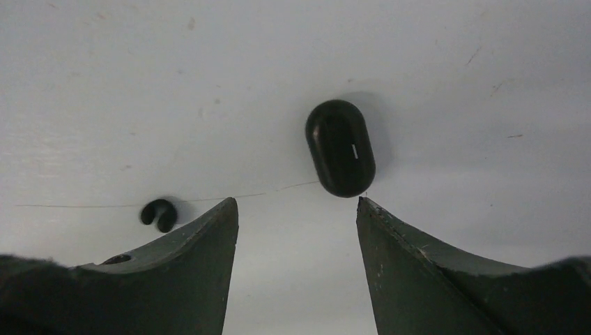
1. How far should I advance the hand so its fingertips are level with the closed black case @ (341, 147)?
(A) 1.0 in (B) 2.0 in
(B)
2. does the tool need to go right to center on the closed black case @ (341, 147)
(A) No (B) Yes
(B)
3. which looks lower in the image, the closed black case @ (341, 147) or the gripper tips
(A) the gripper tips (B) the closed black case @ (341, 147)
(A)
